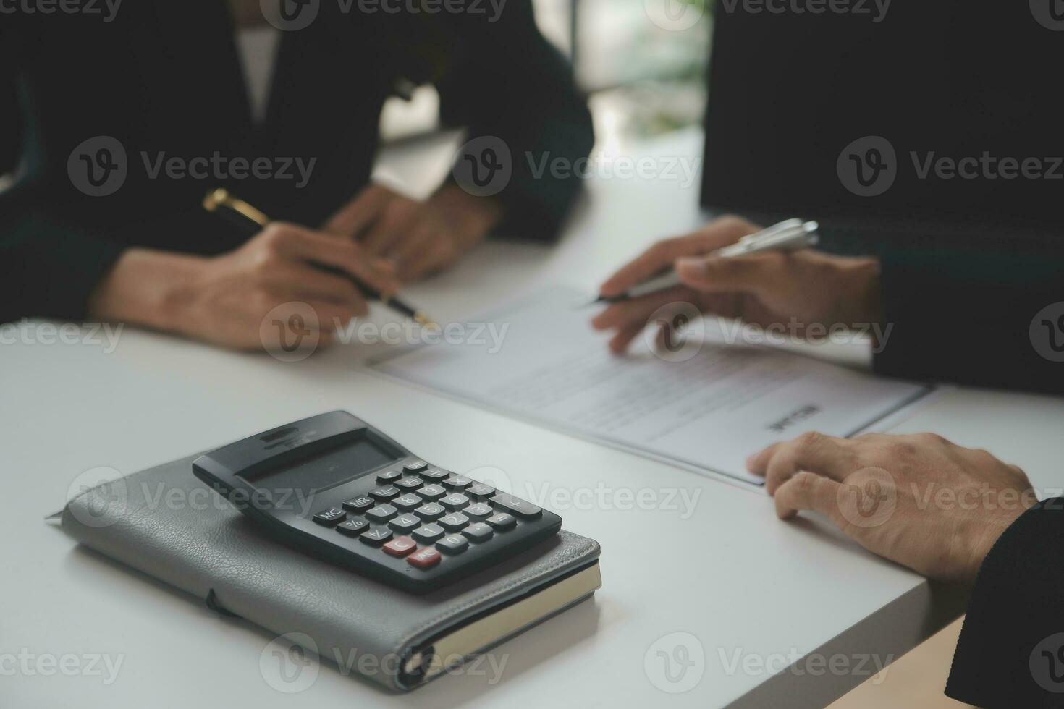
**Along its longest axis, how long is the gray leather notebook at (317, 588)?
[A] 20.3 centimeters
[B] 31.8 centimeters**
[A] 20.3 centimeters

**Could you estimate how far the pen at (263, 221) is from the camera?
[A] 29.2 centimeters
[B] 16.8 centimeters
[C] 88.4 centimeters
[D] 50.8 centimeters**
[C] 88.4 centimeters

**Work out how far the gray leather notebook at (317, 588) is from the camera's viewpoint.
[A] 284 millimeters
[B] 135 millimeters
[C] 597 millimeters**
[C] 597 millimeters

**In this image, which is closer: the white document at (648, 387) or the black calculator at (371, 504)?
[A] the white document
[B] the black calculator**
[B] the black calculator

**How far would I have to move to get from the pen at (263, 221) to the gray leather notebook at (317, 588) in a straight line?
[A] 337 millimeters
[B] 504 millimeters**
[A] 337 millimeters

